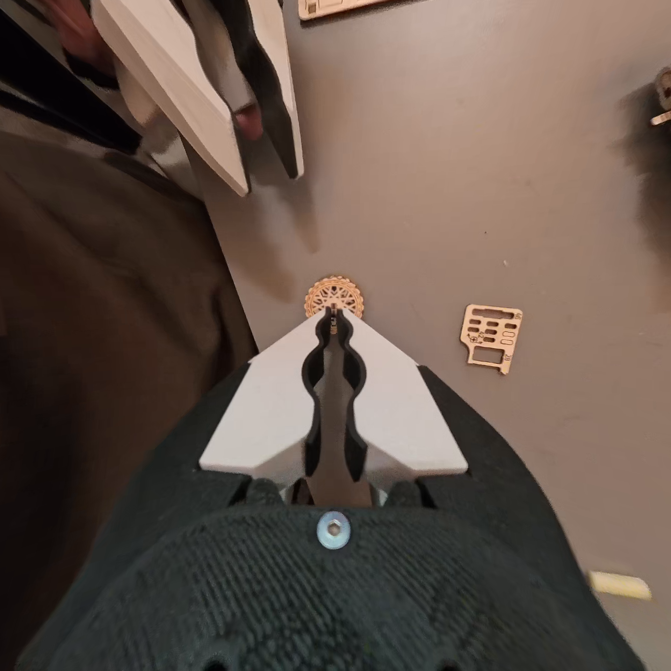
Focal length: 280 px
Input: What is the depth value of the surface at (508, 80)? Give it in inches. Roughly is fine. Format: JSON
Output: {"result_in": 5}
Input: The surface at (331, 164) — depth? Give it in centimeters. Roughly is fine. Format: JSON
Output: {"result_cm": 17}
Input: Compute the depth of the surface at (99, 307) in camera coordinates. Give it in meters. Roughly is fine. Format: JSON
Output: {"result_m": 0.18}
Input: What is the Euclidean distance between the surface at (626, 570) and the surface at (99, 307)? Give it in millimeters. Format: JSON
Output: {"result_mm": 363}
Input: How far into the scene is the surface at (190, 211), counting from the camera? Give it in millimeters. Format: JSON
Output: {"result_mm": 236}
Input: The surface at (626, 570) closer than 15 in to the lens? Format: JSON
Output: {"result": true}
